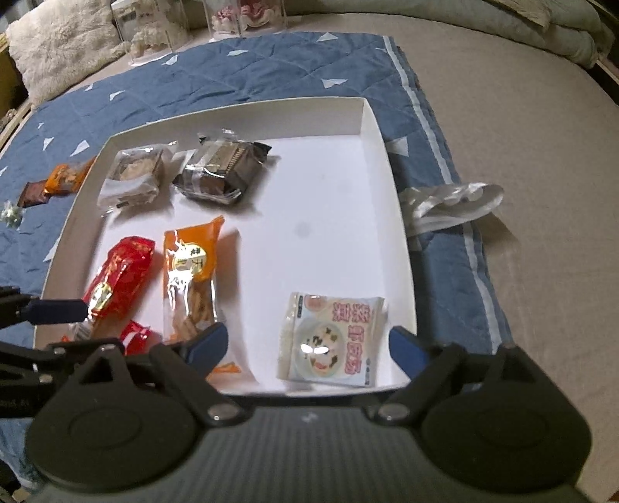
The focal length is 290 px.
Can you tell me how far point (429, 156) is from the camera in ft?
0.94

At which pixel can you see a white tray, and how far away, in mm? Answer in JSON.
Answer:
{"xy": [399, 217], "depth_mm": 192}

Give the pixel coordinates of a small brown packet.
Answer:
(33,194)

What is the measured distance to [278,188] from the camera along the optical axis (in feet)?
0.89

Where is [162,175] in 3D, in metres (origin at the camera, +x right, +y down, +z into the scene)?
(-0.165, -0.098, 0.280)

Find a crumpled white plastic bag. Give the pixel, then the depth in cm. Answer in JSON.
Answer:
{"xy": [449, 205], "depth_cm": 23.0}

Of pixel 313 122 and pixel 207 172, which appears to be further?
pixel 313 122

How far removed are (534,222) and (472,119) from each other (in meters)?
0.18

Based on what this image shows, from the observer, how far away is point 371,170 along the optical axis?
0.859 feet

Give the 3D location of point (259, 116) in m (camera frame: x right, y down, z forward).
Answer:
(-0.056, -0.160, 0.281)

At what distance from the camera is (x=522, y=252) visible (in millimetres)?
244

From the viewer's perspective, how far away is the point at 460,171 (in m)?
0.29

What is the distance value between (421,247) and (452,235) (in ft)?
0.12

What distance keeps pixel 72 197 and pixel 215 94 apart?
0.26 m

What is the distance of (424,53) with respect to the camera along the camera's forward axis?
17.13 inches

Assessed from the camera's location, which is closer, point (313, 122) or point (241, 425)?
point (241, 425)

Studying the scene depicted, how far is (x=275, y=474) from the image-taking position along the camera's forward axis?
0.130 ft

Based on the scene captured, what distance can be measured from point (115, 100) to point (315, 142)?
0.45m

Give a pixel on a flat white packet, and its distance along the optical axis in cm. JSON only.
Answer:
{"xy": [333, 341], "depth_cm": 19.4}

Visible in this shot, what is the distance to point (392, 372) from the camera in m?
0.19

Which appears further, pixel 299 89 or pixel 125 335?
pixel 299 89
